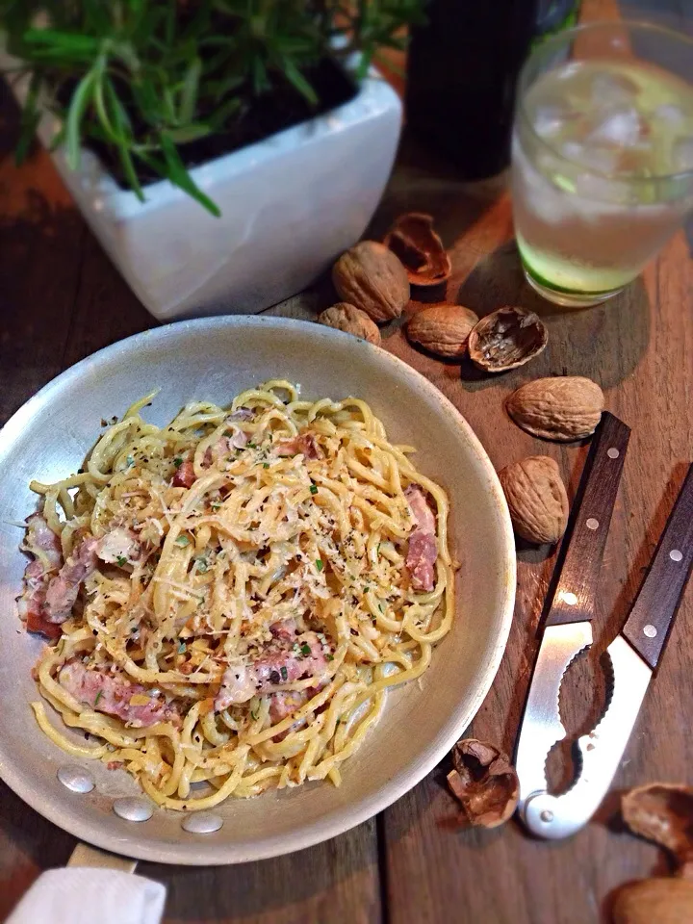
does the empty walnut shell at (483, 782) sit closer to the lens than the walnut at (557, 407) does
Answer yes or no.
=> Yes.
Quick sanity check: the homemade pasta more than 90 centimetres out from the camera? Answer yes or no.
=> No.
distance camera point (389, 282)
Measure in centimeters.
=> 44.0 centimetres from the camera.
which one closer to camera, point (75, 46) or point (114, 788)?
=> Point (75, 46), by the look of it.
distance from camera to point (166, 789)? Measure in centimeters.
=> Roughly 36.2 centimetres from the viewpoint.
Give the 3D distance separating the homemade pasta at (235, 592) and the walnut at (557, 407). Measure in centimeters.
=> Best guess: 16.1 centimetres.
